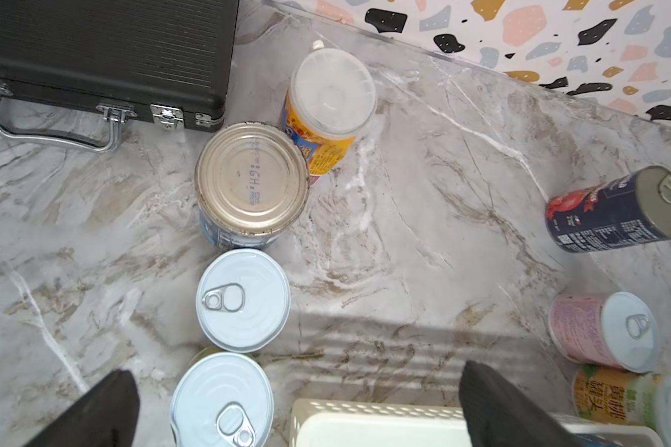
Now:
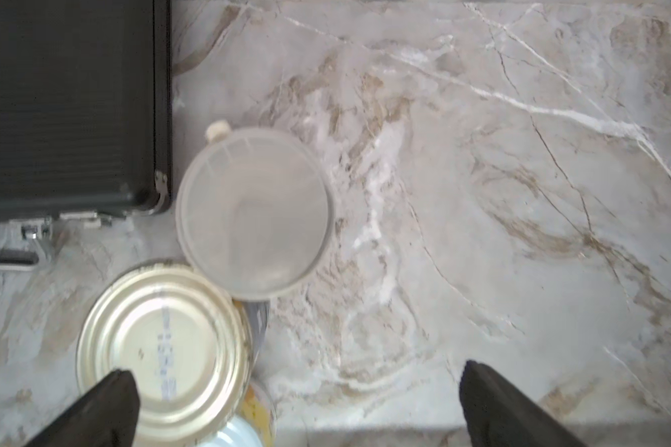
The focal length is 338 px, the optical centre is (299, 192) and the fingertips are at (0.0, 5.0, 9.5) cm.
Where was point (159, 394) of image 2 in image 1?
[248, 199]
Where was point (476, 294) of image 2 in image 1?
[422, 235]
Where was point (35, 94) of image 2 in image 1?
[150, 17]
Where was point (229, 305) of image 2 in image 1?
[299, 157]
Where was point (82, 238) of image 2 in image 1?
[141, 139]
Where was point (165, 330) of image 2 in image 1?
[255, 163]
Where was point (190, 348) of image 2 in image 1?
[271, 177]
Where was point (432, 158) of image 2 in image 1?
[401, 142]
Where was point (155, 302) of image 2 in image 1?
[252, 144]
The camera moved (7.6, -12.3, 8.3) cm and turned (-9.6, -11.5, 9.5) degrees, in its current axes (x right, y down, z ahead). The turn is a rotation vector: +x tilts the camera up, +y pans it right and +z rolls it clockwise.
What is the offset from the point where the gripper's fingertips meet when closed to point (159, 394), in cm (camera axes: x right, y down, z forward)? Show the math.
Match in image 1: (248, 199)
Lens distortion: small
Corrected for the turn = (248, 199) rotated by (9.6, 11.5, -9.5) degrees = (313, 145)
Parallax in y = 145 − 394 = -249 px
Pixels from centre = 145 − 192 = -47 px
Depth = (focal length × move down − pixels from centre × move ahead) ÷ parallax = (338 × (-12.3) − (-47) × 8.3) ÷ (-249) = (-4157.4 − (-390.1)) ÷ (-249) = -3767.3 ÷ (-249) = 15.1 cm
Right of the camera ≈ -6.2 cm
Down from the camera ≈ 8.4 cm
From the fingertips = (right, down, depth) − fingertips = (-6.2, 8.4, 15.1) − (0.0, 5.0, 9.5) = (-6.2, 3.4, 5.6) cm
If I closed now, would that point be between the fingertips? no
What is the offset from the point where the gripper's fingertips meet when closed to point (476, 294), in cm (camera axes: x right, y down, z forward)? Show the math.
Match in image 1: (422, 235)
Lens distortion: small
Corrected for the turn = (422, 235) rotated by (9.6, 11.5, -9.5) degrees = (507, 151)
Parallax in y = 151 − 294 = -143 px
Pixels from centre = 151 − 192 = -41 px
Depth = (focal length × move down − pixels from centre × move ahead) ÷ parallax = (338 × (-12.3) − (-41) × 8.3) ÷ (-143) = (-4157.4 − (-340.3)) ÷ (-143) = -3817.1 ÷ (-143) = 26.7 cm
Right of the camera ≈ 14.0 cm
Down from the camera ≈ 7.5 cm
From the fingertips = (right, down, depth) − fingertips = (14.0, 7.5, 26.7) − (0.0, 5.0, 9.5) = (14.0, 2.5, 17.2) cm
If I closed now, would that point be between the fingertips? no
